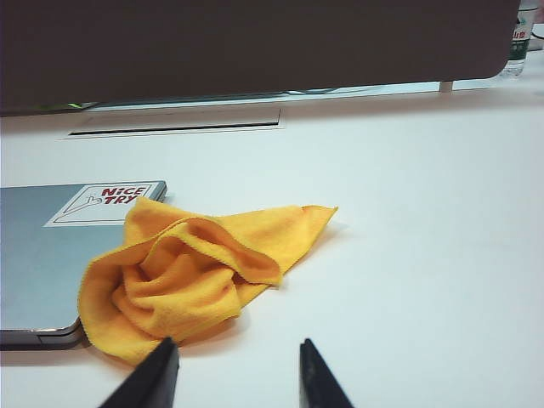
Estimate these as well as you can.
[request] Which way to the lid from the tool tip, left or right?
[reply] The lid? left.
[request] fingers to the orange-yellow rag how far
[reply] Looks like 21.8 centimeters.
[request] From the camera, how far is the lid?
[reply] 35.8 centimeters or so.
